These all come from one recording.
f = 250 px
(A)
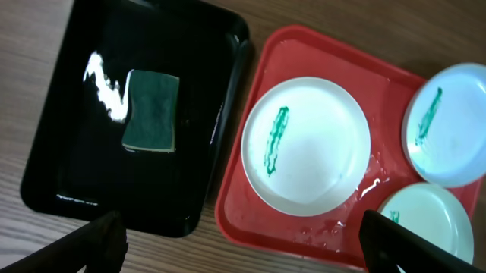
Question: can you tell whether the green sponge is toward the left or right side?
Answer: Left

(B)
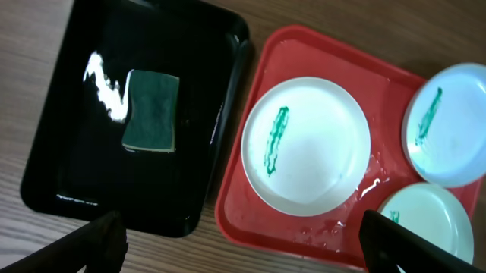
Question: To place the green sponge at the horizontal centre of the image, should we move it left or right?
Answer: Right

